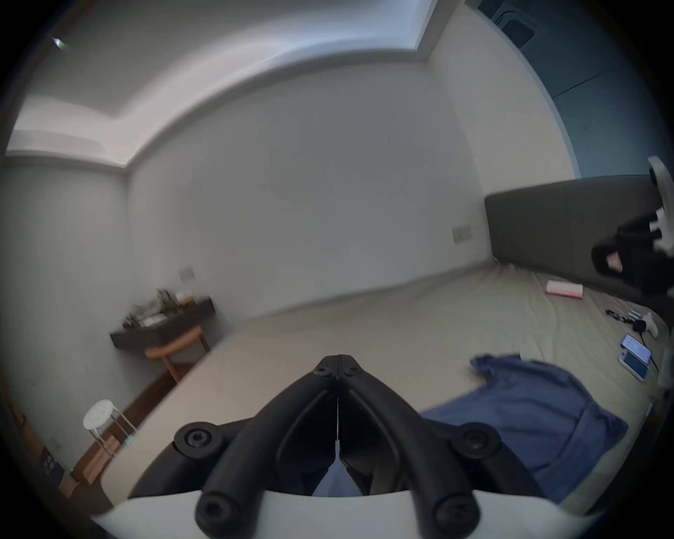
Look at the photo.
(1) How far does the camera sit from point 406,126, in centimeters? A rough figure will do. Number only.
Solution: 115
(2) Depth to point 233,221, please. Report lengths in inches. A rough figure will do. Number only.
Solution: 51
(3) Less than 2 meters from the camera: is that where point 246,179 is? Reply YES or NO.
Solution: YES
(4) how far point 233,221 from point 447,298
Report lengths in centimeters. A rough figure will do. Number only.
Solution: 147
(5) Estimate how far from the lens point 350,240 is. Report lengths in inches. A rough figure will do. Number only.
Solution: 52
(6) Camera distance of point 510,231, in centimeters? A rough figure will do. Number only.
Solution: 99
